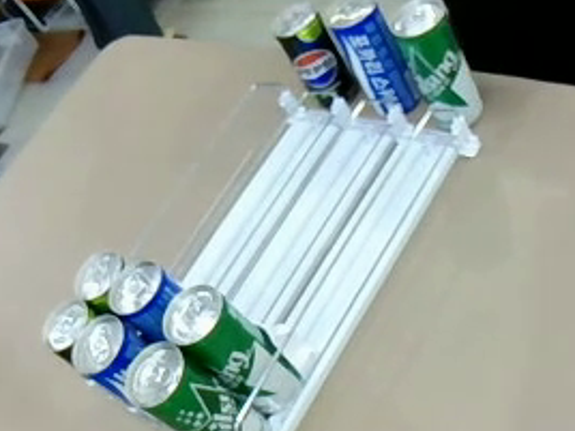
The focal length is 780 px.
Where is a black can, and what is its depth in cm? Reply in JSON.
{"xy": [299, 28], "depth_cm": 76.2}
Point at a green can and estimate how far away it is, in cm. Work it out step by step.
Location: (428, 41)
Edges: (412, 73), (461, 54)
Apparent size = sqrt((461 - 412)^2 + (73 - 54)^2) = 53 px
True size ≈ 5.0 cm
Distance = focal length * true size / apparent size = 780 * 5.0 / 53 = 73.6 cm
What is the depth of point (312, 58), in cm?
78.8
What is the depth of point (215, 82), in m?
0.97
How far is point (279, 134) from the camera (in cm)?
86.2
